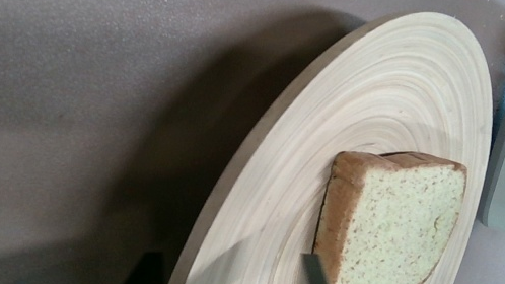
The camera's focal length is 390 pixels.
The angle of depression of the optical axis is 44 deg.
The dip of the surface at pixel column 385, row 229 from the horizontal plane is 5 deg.
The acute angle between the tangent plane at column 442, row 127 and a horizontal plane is 11 deg.
